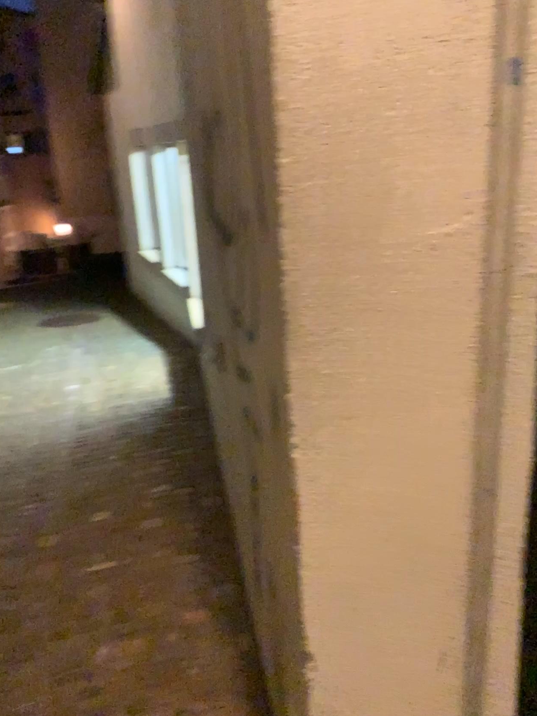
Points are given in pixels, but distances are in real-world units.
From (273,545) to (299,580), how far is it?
7cm

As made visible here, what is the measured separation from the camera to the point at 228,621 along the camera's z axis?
77.1 inches

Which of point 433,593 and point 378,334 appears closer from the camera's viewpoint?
point 378,334

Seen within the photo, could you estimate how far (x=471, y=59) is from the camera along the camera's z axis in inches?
29.6

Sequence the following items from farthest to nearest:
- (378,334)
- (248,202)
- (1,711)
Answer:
(1,711) → (248,202) → (378,334)

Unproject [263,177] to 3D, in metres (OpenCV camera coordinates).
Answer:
(-0.01, -0.22, 0.83)

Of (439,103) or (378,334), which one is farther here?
(378,334)

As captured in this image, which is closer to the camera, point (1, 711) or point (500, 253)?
point (500, 253)

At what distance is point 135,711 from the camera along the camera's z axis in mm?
1676

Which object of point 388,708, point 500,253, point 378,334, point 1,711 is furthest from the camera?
point 1,711

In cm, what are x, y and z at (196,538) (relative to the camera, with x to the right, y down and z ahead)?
(-26, 66, 248)

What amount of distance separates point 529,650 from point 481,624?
10cm

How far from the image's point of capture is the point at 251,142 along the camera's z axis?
0.87 m

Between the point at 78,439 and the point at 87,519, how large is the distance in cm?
102

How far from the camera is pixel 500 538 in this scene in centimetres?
94

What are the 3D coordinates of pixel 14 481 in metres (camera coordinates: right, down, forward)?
(-1.19, 0.58, 3.20)

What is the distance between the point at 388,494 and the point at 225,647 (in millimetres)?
1138

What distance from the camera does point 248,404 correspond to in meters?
1.16

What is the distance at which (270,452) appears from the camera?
0.94 m

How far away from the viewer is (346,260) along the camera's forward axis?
33.1 inches

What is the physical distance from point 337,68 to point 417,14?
0.10 m

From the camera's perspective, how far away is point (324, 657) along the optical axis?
1.03 metres

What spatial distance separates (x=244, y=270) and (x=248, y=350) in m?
0.13
